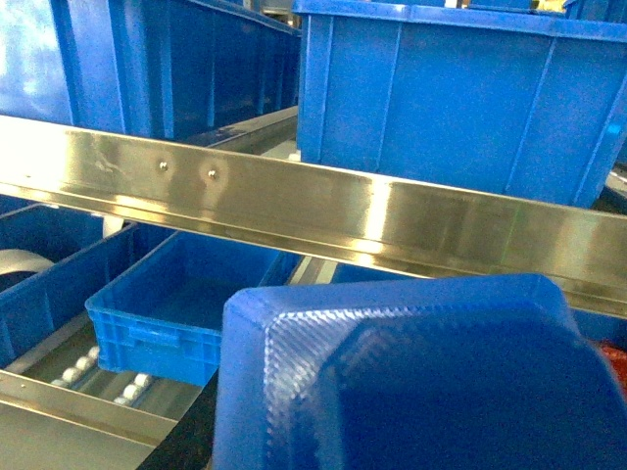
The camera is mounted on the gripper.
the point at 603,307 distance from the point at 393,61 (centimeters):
30.9
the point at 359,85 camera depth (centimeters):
39.5
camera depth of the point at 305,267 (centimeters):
127.2
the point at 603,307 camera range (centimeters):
37.3
